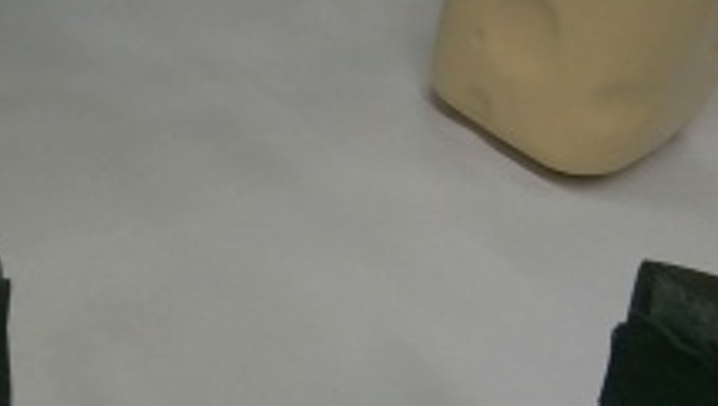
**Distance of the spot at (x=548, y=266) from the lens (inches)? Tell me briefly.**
The camera is 9.4 inches from the spot at (x=548, y=266).

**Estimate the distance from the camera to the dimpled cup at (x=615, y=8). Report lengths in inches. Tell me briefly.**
About 9.0 inches.

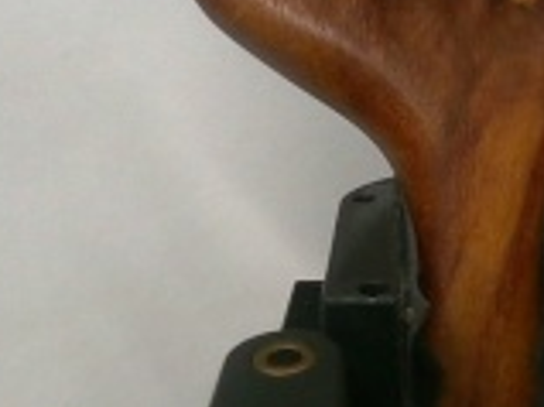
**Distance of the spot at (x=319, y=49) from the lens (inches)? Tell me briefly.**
The camera is 3.2 inches from the spot at (x=319, y=49).

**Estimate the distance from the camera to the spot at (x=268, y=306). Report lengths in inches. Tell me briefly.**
About 8.1 inches.

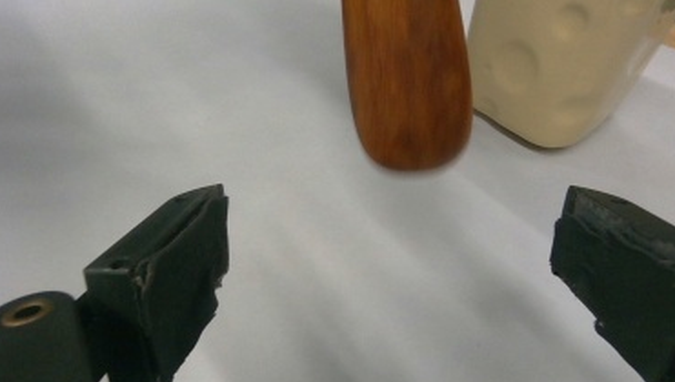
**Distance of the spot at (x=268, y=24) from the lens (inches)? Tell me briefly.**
The camera is 13.0 inches from the spot at (x=268, y=24).

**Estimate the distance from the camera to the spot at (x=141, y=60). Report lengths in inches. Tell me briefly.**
About 11.8 inches.

